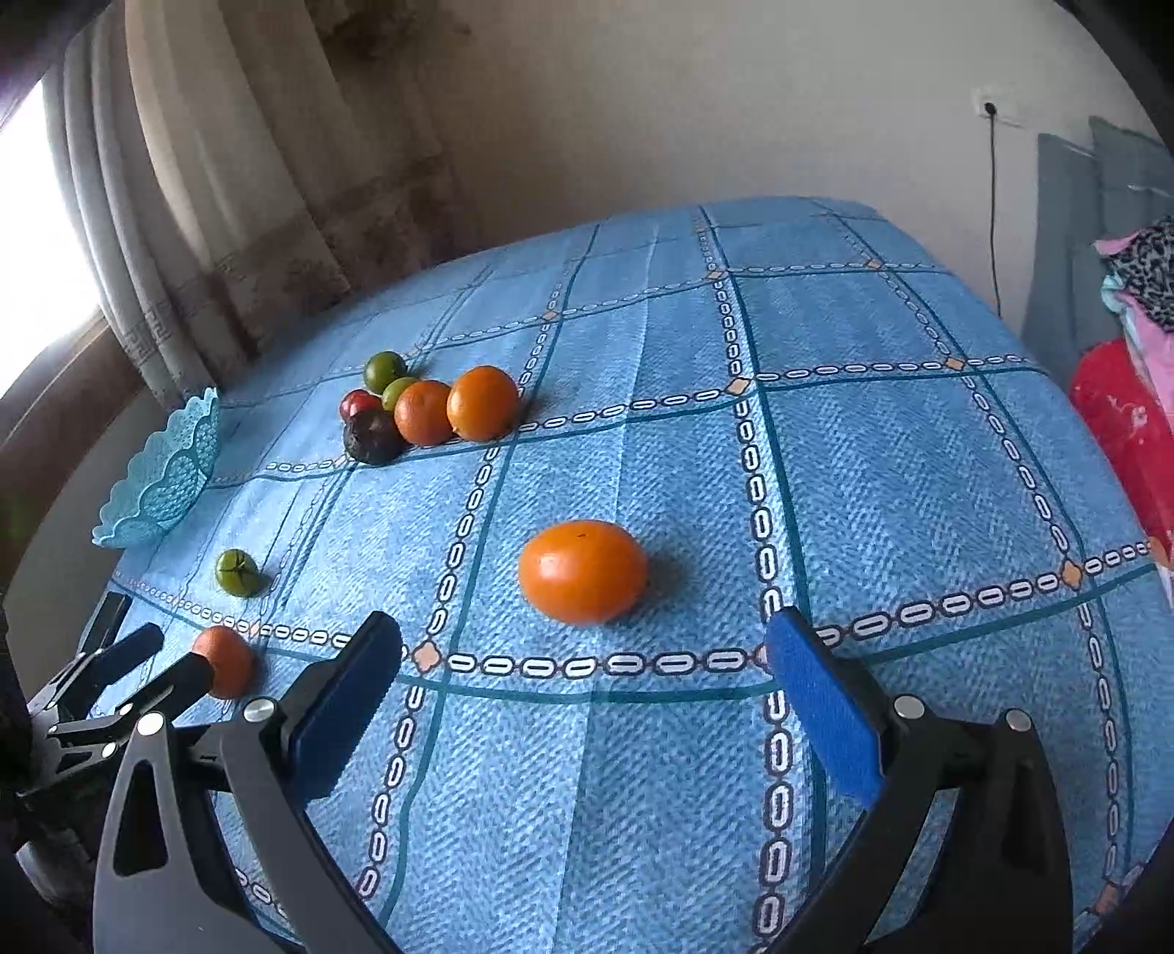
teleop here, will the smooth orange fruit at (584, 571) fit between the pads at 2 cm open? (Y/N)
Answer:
N
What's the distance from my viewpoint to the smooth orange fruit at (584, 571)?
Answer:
132 mm
